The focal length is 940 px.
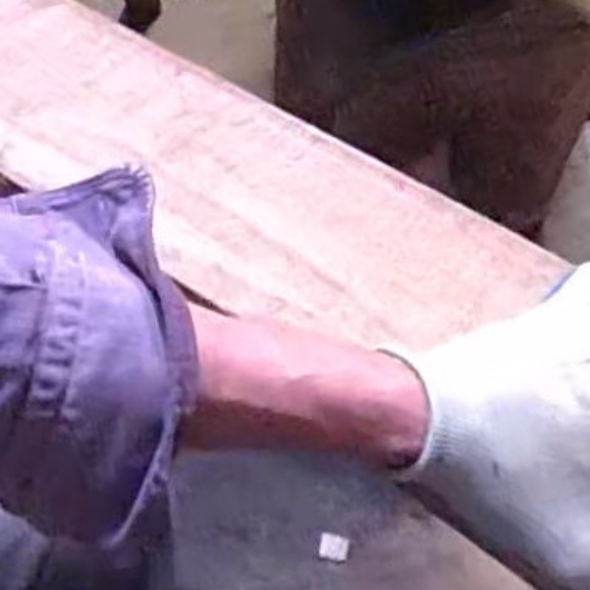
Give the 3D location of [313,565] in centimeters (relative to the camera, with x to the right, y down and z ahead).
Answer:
(1.7, 24.6, 89.2)

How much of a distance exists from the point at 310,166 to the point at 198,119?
74 millimetres

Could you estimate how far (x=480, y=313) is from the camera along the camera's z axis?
0.460m

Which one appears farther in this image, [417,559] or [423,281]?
[417,559]

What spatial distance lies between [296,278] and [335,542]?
490mm

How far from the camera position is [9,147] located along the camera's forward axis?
20.80 inches

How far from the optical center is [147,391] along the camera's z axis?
0.318 meters

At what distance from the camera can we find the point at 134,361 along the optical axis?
32.1 centimetres

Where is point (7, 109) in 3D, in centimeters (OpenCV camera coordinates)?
(-17.1, -11.0, 55.0)

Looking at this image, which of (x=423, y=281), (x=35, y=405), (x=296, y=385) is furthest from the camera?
(x=423, y=281)

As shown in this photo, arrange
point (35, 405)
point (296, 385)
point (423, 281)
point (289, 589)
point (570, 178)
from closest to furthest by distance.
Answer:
point (35, 405)
point (296, 385)
point (423, 281)
point (289, 589)
point (570, 178)

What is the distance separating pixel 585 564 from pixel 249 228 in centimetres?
22.7

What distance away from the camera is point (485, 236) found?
1.591 feet

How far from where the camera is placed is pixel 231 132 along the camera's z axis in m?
0.529

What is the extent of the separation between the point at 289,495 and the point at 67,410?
62.6 cm

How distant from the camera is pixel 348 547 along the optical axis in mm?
902

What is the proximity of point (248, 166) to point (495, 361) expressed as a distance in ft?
0.599

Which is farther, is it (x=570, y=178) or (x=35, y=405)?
(x=570, y=178)

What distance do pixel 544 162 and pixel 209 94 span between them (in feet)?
1.661

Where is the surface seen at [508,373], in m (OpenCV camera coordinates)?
(0.090, 0.032, 0.401)

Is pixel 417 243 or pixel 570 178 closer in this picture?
pixel 417 243

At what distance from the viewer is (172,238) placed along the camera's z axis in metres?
0.496

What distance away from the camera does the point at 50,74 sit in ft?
1.857
